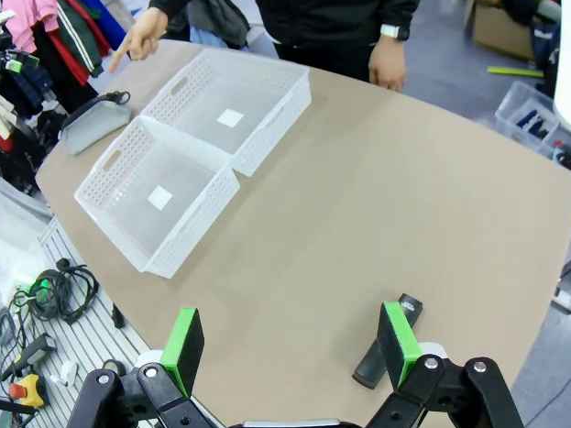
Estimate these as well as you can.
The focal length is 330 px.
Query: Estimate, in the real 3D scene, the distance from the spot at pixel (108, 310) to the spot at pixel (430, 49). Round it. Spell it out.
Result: Eighty-eight inches
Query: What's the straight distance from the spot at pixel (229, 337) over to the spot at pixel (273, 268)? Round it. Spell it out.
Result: Five inches
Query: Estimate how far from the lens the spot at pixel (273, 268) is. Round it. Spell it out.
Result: Nineteen inches
